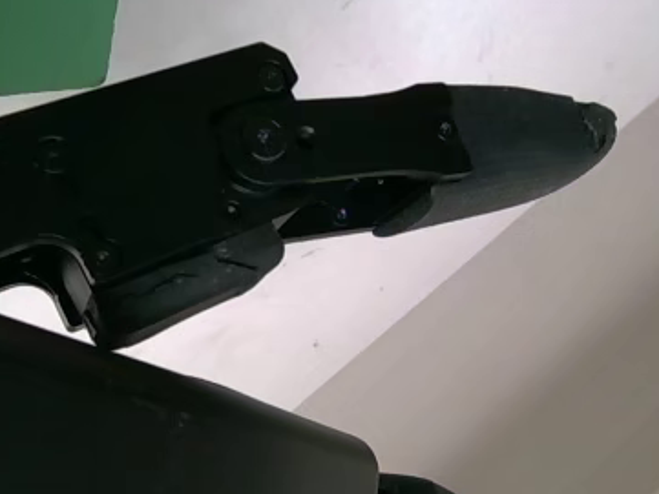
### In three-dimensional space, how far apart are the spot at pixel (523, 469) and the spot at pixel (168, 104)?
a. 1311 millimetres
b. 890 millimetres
b

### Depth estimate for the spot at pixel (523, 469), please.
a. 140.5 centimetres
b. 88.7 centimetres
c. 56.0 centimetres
b

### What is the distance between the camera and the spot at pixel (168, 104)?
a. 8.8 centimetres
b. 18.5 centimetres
a

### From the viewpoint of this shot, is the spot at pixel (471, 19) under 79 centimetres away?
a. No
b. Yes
b

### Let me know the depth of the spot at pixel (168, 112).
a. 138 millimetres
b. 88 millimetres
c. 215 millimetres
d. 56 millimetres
b

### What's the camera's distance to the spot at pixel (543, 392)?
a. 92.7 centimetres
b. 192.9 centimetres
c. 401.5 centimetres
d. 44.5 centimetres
a

